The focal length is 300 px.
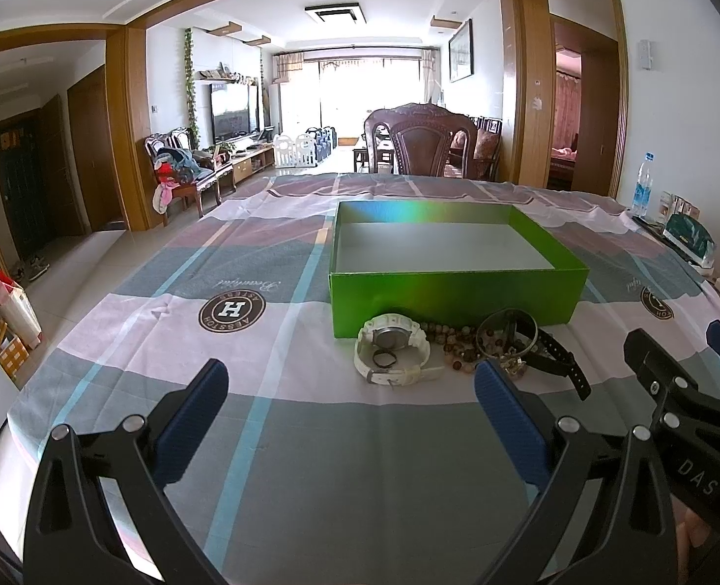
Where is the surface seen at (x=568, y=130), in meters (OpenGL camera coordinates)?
(4.423, 3.286, -4.527)

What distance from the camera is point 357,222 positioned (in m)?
0.437

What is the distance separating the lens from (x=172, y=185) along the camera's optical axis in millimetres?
2473

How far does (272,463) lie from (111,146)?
3.593 m

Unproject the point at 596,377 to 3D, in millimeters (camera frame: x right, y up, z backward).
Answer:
(240, -90, -228)

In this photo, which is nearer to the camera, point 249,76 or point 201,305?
point 201,305

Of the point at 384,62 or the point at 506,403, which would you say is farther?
the point at 384,62

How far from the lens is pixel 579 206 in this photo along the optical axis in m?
0.685

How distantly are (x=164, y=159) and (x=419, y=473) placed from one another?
10.826 ft

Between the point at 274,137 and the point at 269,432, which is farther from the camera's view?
the point at 274,137

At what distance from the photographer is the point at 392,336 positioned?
0.263m

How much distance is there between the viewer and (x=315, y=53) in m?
4.455

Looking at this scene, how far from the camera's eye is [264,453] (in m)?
0.190

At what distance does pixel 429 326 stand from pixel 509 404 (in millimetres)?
202

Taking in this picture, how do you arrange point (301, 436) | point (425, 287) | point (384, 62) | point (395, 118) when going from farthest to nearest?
1. point (384, 62)
2. point (395, 118)
3. point (425, 287)
4. point (301, 436)

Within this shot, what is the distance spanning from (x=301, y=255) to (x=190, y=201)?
137.86 inches

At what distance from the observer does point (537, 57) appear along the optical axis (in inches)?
57.90

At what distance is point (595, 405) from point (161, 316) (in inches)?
18.81

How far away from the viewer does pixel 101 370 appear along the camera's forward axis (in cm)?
23.0

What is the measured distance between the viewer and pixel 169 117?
261.6cm

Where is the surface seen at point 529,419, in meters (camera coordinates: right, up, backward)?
(0.048, -0.037, -0.071)

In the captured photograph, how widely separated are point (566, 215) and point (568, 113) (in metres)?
6.395

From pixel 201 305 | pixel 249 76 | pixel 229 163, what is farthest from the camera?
pixel 249 76
